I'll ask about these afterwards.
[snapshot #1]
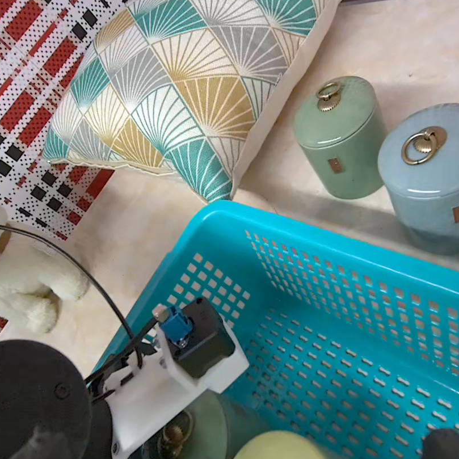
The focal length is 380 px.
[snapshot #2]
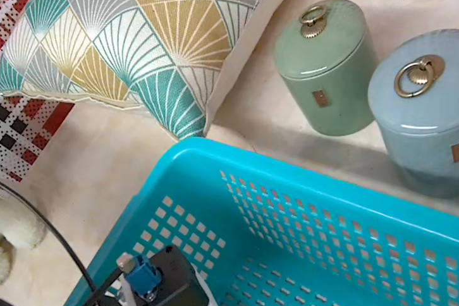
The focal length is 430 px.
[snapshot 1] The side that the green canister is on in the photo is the right.
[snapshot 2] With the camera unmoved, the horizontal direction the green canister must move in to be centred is left.
